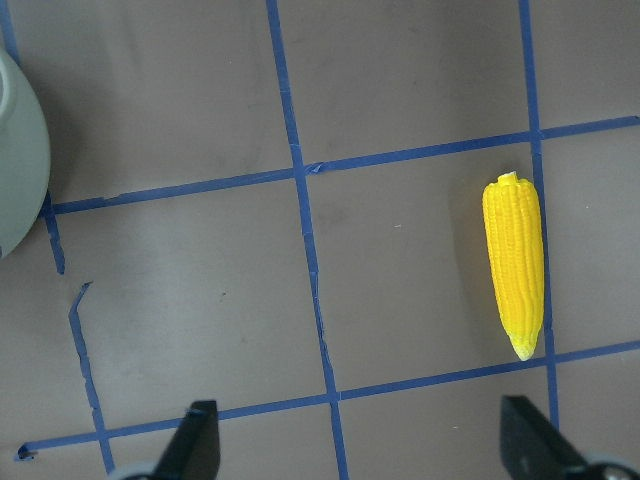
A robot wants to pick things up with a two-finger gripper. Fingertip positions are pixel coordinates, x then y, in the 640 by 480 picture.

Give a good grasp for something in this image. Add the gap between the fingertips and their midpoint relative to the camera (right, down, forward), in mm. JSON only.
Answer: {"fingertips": [[472, 271], [548, 251]], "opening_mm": 78, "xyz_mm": [189, 20, 464]}

